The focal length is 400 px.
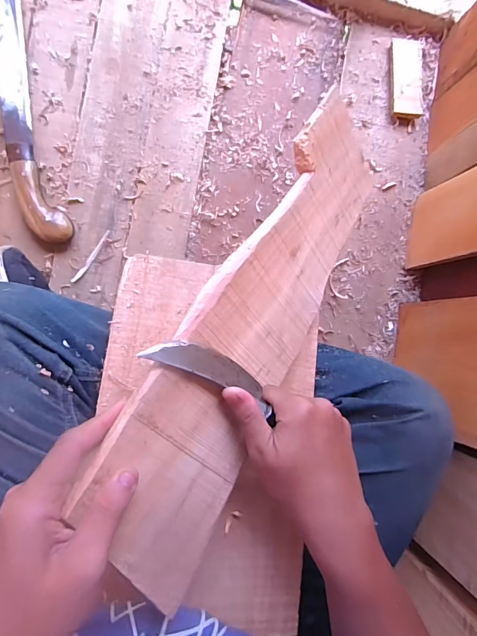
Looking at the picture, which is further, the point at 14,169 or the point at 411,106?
the point at 411,106

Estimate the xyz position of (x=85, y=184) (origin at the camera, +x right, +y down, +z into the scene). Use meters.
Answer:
(-0.215, -0.188, 0.565)

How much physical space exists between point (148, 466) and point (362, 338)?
42.6 centimetres

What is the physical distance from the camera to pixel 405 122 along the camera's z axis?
62.6cm

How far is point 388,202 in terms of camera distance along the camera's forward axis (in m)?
0.621

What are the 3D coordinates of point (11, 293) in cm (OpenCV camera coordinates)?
(-20.0, -2.2, 35.5)

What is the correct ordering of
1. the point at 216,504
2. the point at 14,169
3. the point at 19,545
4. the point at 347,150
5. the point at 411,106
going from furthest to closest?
the point at 411,106, the point at 14,169, the point at 347,150, the point at 216,504, the point at 19,545

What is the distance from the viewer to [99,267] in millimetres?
567

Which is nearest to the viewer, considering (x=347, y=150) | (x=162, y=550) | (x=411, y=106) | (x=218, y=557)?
(x=162, y=550)

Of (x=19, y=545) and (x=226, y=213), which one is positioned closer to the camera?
(x=19, y=545)

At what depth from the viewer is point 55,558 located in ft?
0.721

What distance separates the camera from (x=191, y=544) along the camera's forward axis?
11.72 inches

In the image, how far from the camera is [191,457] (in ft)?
0.968

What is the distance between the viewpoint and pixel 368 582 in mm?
289

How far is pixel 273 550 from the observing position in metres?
0.374

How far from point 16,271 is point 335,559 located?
437 millimetres

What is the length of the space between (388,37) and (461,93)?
0.165 meters

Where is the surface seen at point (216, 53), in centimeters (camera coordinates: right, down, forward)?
(-3.2, -39.0, 59.4)

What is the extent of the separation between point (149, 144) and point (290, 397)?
44.5 cm

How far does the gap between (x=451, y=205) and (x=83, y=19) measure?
57.3 centimetres

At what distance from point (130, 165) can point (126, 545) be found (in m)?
0.489

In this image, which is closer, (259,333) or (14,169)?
(259,333)

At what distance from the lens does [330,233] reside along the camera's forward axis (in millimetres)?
419
